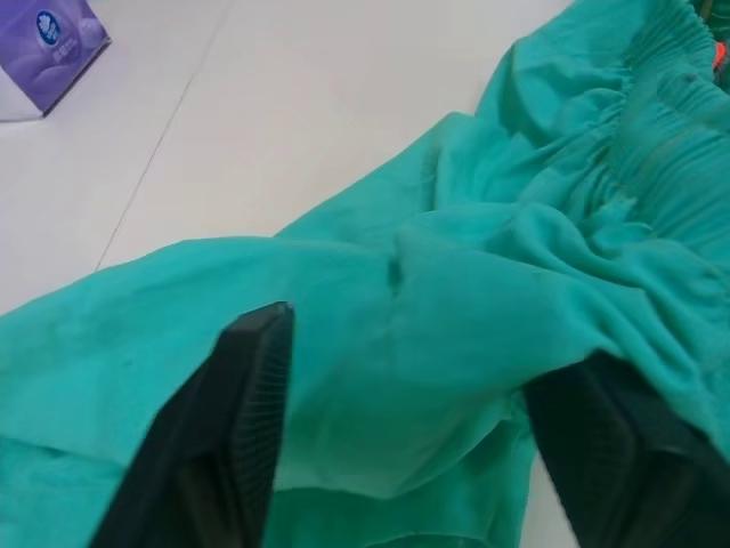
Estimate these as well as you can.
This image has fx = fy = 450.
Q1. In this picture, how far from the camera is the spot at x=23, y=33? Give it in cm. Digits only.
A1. 34.2

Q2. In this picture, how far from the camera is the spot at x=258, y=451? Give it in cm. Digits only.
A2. 7.2

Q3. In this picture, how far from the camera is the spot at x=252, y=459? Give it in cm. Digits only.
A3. 7.0

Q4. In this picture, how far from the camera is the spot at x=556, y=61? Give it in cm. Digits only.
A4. 21.6

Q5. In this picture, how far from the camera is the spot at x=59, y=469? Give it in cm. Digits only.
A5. 15.3

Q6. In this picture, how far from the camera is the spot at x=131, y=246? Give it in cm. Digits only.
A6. 23.6

